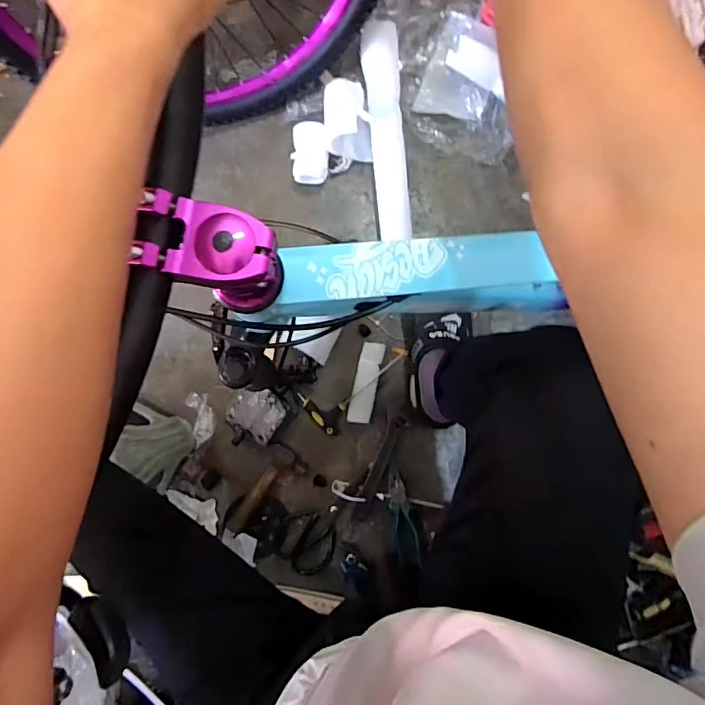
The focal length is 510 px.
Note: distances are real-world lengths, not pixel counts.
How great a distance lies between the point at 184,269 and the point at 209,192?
2.605 feet

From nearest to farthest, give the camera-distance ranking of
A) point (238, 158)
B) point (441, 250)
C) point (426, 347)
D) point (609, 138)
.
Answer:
point (609, 138)
point (441, 250)
point (426, 347)
point (238, 158)

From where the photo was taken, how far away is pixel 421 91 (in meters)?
0.949

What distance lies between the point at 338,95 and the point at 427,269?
657 mm

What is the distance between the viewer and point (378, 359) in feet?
3.060

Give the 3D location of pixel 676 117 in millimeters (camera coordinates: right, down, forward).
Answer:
(139, -102, 229)

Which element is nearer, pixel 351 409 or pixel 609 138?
pixel 609 138

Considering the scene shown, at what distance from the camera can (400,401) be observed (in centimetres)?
94.1

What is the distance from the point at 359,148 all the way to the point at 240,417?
21.70 inches

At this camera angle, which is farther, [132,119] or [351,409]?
[351,409]

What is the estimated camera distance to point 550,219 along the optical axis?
10.49 inches

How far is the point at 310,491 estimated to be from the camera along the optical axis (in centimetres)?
94.2

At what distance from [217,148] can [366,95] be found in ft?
0.984

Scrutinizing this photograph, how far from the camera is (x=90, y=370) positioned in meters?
0.180

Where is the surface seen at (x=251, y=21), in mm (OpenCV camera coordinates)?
(-199, -645, 949)

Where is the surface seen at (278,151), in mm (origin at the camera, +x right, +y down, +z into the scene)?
(-145, -388, 953)

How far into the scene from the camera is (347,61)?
3.048 ft

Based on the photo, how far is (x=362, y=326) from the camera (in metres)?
0.944

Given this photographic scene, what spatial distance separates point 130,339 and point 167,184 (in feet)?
0.283

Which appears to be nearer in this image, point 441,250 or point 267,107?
point 441,250

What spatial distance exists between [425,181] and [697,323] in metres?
0.825

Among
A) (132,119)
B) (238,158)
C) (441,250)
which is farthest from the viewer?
(238,158)

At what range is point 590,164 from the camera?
0.250 metres
